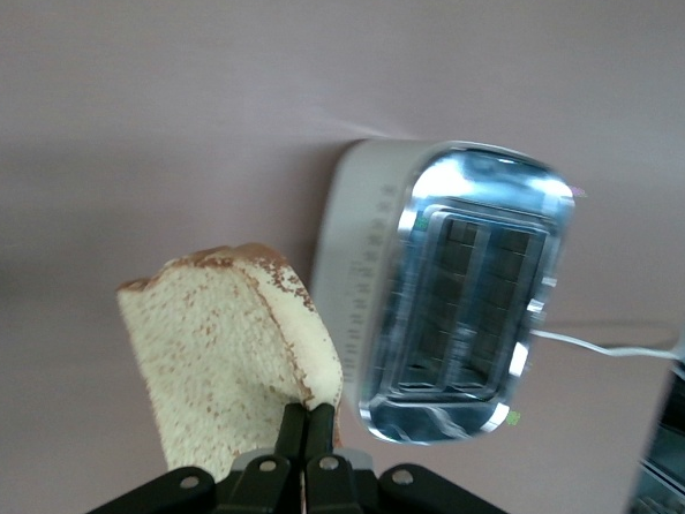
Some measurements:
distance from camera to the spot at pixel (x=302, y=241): 18.9 inches
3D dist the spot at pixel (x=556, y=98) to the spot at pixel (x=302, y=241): 14.1 inches
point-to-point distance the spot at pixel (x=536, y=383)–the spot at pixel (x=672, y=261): 11.5 inches
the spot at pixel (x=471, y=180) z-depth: 12.7 inches
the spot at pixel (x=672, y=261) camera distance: 27.4 inches
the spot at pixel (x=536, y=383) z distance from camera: 26.0 inches
